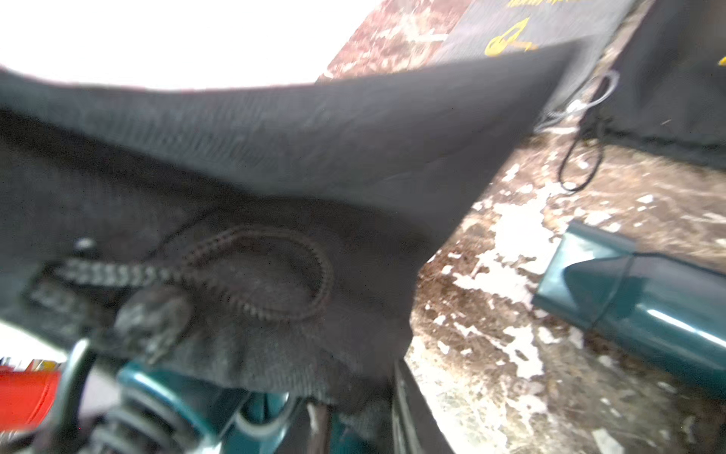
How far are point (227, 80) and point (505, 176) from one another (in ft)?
1.753

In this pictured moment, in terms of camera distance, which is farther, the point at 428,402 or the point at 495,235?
the point at 495,235

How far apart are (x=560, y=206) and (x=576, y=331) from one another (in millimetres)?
107

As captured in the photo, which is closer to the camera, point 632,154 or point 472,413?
point 472,413

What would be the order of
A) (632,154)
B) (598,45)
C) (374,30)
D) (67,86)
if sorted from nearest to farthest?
1. (67,86)
2. (632,154)
3. (598,45)
4. (374,30)

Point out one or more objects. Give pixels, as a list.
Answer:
- fabric (274, 156)

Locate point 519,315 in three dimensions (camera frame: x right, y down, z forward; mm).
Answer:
(141, 73, 225)

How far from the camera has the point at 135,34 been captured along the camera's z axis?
406mm

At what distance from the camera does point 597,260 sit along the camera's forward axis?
175mm

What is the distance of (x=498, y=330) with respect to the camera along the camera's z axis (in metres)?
0.227

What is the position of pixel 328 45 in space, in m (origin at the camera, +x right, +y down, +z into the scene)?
(-0.076, -0.411, 0.614)

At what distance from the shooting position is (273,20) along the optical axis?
52.1cm

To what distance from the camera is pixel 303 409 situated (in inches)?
2.70

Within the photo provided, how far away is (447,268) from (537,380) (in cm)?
11.1

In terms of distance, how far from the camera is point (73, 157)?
0.050 m

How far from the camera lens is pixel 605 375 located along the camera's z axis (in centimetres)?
18.8

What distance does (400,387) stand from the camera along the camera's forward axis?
0.076m

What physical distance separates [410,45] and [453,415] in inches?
19.96
